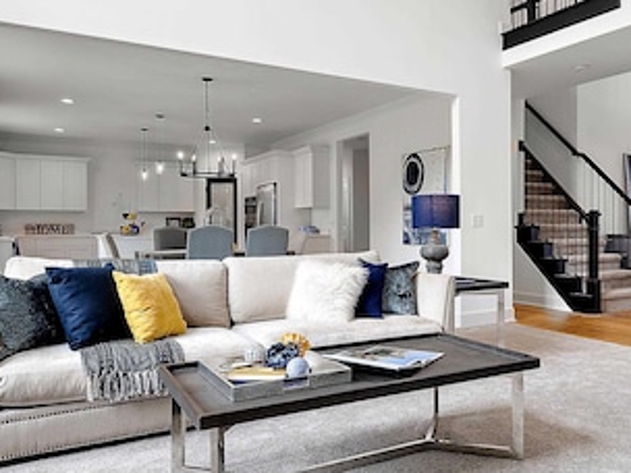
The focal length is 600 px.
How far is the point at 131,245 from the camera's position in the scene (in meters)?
9.04

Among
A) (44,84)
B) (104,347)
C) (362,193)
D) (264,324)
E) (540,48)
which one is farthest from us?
(362,193)

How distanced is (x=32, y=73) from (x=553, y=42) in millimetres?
5218

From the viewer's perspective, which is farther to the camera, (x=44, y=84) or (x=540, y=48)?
(x=44, y=84)

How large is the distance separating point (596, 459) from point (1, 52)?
568 centimetres

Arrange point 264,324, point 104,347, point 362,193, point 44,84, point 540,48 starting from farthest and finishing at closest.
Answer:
point 362,193
point 44,84
point 540,48
point 264,324
point 104,347

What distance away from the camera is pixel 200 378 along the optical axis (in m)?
2.38

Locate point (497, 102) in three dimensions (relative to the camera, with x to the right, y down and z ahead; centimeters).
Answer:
(196, -143, 620)

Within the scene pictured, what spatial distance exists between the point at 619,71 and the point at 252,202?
6921mm

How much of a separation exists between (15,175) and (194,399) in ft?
30.6

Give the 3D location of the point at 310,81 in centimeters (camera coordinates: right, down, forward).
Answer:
(-2, -162, 633)

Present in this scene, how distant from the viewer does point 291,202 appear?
33.8 feet

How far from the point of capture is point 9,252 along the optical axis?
7.20 metres

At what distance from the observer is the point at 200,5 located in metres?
4.84

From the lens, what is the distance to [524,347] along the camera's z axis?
493 centimetres

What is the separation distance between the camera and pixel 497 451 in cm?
259

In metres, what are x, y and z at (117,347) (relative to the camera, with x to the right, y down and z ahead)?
(-0.95, 0.54, 3.06)

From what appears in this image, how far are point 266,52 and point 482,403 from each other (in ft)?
10.9

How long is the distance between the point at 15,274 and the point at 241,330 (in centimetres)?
131

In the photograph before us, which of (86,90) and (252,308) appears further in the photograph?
(86,90)

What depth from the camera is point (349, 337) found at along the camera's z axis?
3.59 metres

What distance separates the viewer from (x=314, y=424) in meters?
3.17
